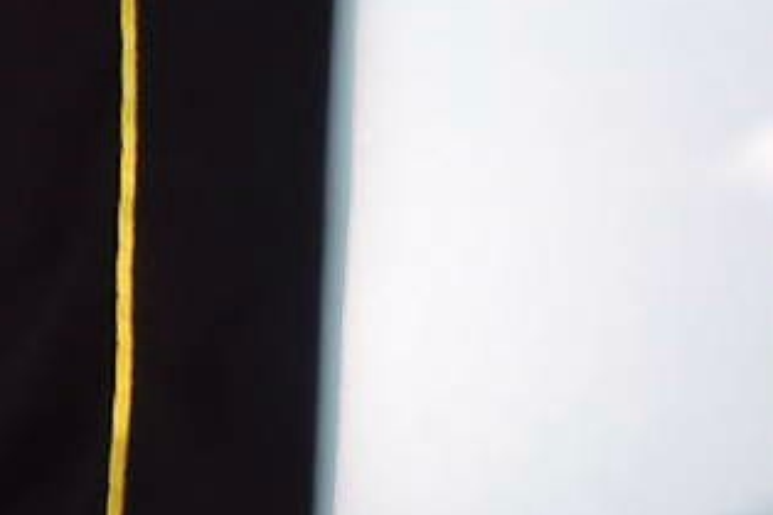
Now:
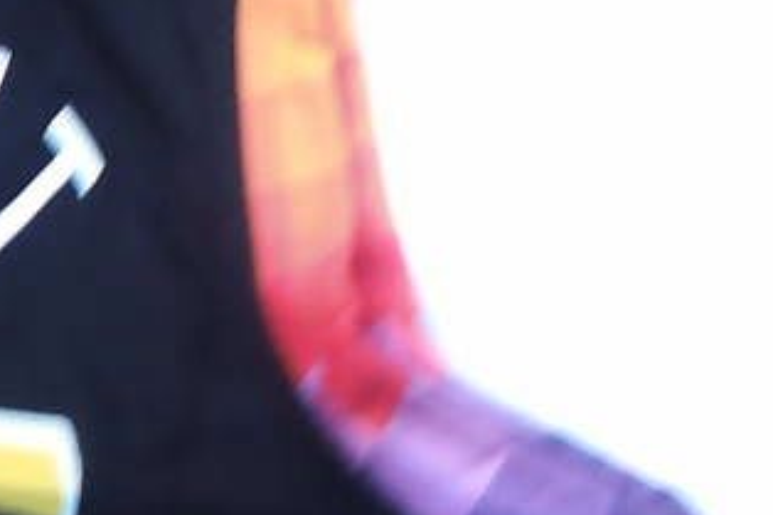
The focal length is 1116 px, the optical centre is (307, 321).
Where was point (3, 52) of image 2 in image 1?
out of view
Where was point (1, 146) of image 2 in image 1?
out of view
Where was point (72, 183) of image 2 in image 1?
out of view
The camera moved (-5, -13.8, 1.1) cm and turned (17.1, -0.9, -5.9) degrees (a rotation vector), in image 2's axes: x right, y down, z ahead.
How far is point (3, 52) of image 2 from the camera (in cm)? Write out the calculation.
Same point in image 1: out of view, so can't triangulate
Depth ~ 25.5 cm
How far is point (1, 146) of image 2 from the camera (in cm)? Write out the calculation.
Same point in image 1: out of view, so can't triangulate
Depth ~ 24.9 cm
